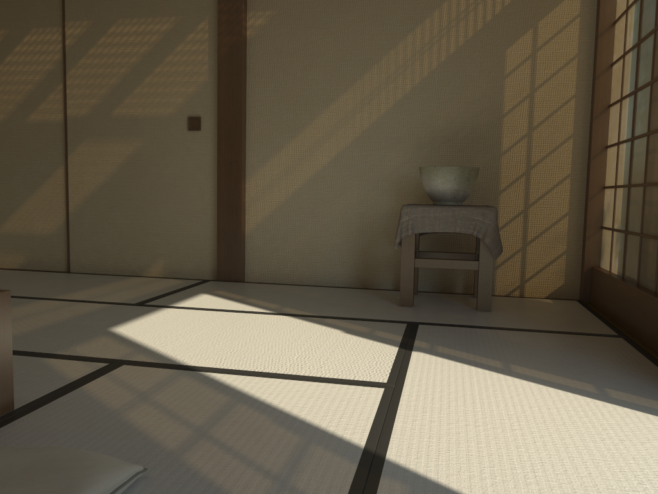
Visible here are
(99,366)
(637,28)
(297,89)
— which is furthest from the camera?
(297,89)

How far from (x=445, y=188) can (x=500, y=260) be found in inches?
32.0

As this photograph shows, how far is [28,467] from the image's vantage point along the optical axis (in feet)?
3.76

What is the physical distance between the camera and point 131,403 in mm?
1716

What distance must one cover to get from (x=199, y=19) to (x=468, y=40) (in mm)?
1912

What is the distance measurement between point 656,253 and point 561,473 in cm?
170

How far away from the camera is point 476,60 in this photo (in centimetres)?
374

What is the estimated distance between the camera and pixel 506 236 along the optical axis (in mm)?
3795

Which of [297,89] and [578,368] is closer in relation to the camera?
[578,368]

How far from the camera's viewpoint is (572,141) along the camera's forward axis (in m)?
3.66

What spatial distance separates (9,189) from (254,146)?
6.95ft

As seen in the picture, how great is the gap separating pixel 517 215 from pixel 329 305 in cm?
144

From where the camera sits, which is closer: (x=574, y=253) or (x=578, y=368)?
(x=578, y=368)

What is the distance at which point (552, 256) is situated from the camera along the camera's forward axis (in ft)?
12.3

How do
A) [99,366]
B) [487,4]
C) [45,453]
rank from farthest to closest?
1. [487,4]
2. [99,366]
3. [45,453]

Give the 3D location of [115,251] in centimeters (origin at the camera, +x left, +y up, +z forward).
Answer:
(166, -4, 441)

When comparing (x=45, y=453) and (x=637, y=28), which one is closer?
(x=45, y=453)

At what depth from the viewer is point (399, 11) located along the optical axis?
3.82 metres

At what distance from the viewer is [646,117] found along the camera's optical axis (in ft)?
9.34

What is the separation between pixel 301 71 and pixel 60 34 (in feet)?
6.44

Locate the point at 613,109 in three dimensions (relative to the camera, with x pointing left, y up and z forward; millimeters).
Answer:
(-1722, 834, 3450)

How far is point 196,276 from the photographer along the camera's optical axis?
4.29 m

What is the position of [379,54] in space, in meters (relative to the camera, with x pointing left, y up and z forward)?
(-0.34, 1.31, 3.87)
